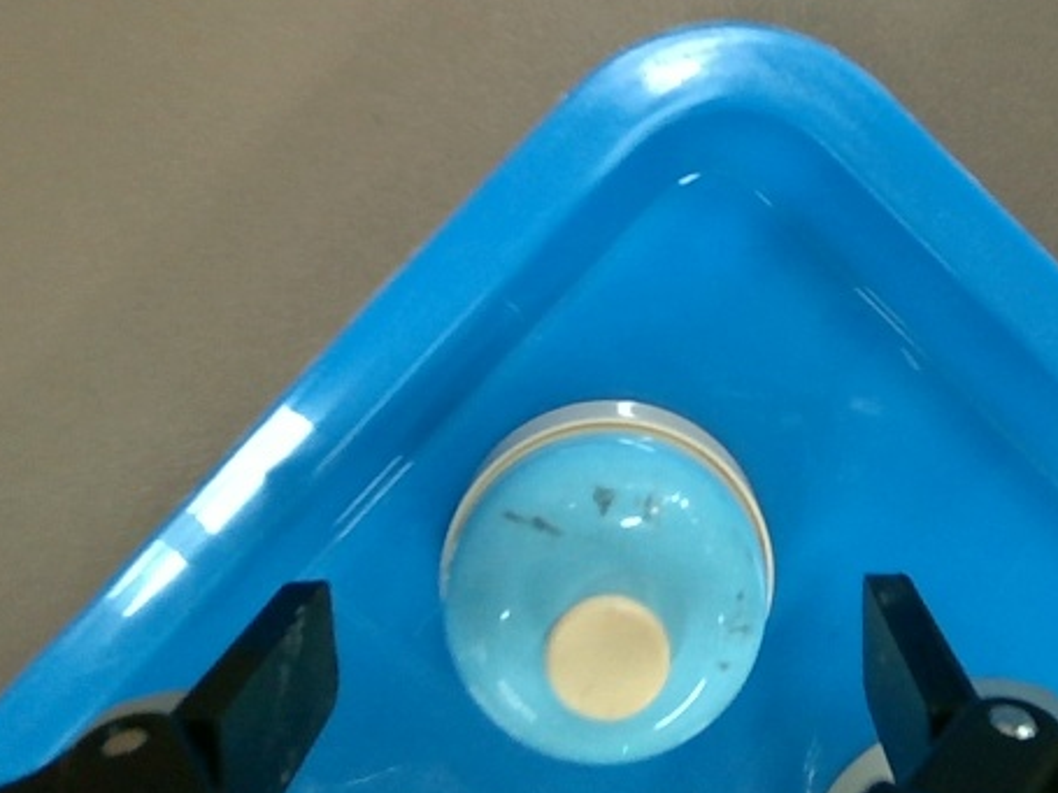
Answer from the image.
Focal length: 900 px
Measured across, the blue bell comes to six centimetres.
